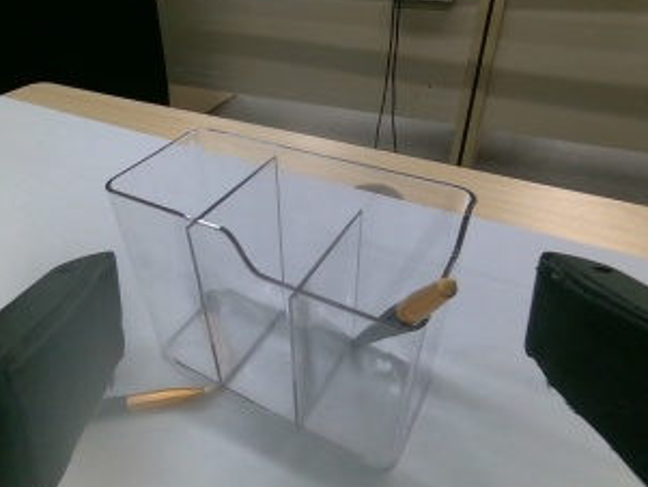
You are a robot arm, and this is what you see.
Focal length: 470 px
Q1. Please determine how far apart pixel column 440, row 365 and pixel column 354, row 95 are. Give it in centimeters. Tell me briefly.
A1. Somewhere around 139.0 centimetres.

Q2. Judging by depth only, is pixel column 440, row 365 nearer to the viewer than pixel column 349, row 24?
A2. Yes.

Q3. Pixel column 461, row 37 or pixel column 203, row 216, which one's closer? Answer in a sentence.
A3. That would be pixel column 203, row 216.

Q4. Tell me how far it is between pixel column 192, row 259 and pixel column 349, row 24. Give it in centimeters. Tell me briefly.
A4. roughly 139.1 centimetres

